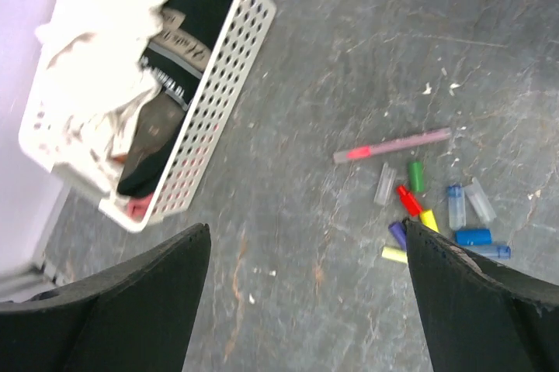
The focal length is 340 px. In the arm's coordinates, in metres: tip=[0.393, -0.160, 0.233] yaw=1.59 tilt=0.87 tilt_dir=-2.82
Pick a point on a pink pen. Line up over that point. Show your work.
Pink pen: pixel (362, 153)
Spot straight below the gripper: (376, 191)
Offset right in the image: about -0.016 m
Offset up in the image: about 0.039 m
Image right, in the arm's axes = (cos(yaw), sin(yaw)) = (cos(1.59), sin(1.59)) = (-0.019, 1.000)
Image up, in the arm's axes = (-sin(yaw), cos(yaw)) = (-1.000, -0.019)
Move = offset right * image right + offset up * image up = -0.016 * (-0.019, 1.000) + 0.039 * (-1.000, -0.019) = (-0.039, -0.017) m
Goal = tip + move = (0.393, -0.160) + (-0.039, -0.017) = (0.354, -0.177) m
Distance to move = sqrt((-0.039)^2 + (-0.017)^2) = 0.043 m
Lined up already (within 0.02 m)? 0.043 >= 0.02, so no
